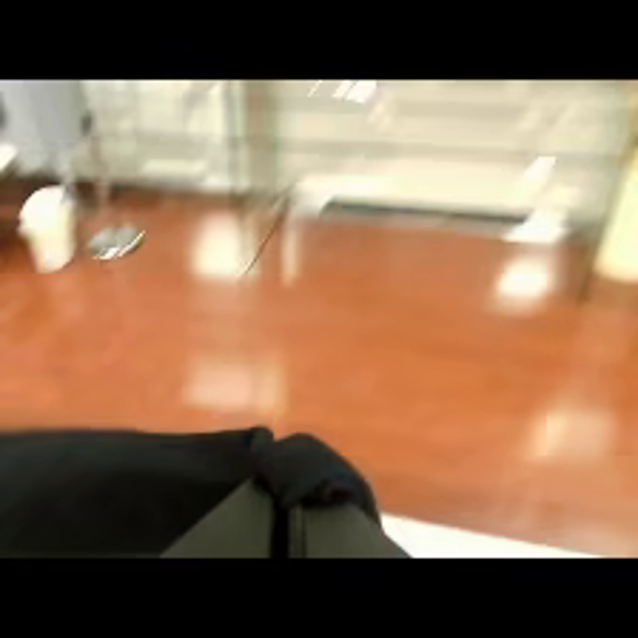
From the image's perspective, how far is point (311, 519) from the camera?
0.153 meters

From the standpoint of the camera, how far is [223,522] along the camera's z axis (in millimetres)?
149

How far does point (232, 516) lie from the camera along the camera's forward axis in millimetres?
152

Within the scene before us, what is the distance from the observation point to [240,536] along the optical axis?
5.52 inches

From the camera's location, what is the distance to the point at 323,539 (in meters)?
0.142
